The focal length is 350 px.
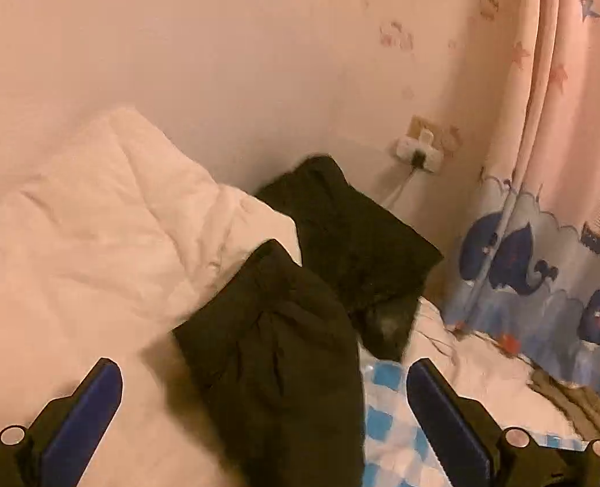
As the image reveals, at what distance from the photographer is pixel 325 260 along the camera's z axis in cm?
68.7

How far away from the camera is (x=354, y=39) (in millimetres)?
942

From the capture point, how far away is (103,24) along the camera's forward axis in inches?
9.76

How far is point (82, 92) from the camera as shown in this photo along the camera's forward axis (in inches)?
10.46

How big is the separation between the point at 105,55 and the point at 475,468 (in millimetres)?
385

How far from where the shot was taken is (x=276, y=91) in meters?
0.642

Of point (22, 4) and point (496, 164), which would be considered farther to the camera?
point (496, 164)

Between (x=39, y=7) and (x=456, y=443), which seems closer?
(x=456, y=443)

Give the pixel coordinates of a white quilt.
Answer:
(80,279)

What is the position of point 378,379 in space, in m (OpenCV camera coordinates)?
(0.160, 0.266, 0.655)

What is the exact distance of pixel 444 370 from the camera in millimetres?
768

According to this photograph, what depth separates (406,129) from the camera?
108.3 centimetres

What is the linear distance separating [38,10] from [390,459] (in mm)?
741

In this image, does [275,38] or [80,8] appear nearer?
[80,8]

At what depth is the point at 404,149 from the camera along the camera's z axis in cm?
107.6

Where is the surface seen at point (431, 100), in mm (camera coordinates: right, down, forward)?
(435, -464, 1040)

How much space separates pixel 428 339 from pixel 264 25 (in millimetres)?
753

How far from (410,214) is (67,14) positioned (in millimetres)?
1075
